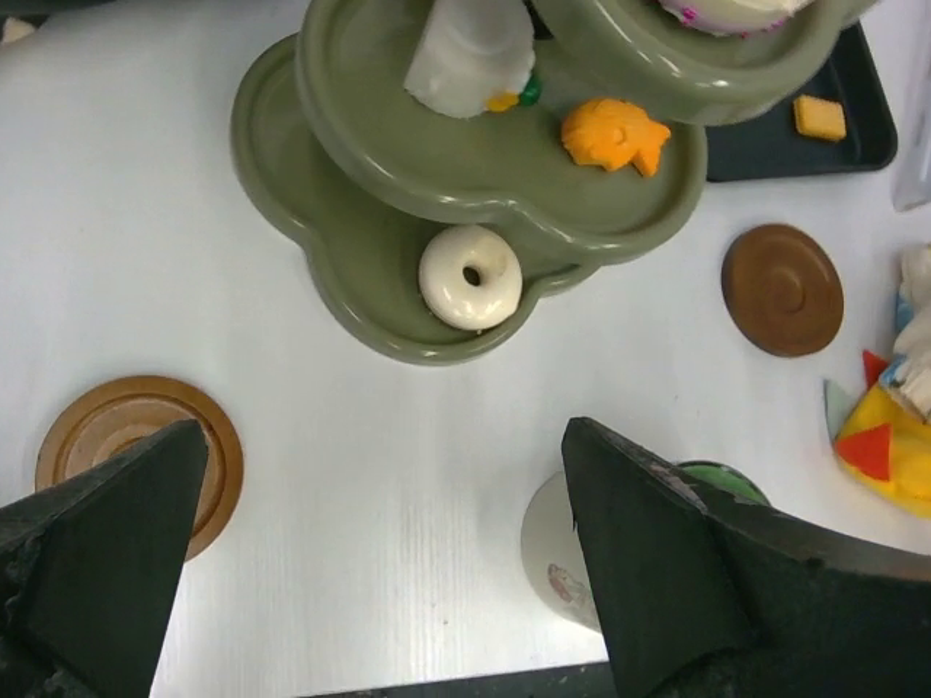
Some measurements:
To move the orange pastry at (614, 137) to the centre of the picture, should it be slid left or right? Left.
Is the orange pastry neither left of the centre nor in the exact middle of the photo? Yes.
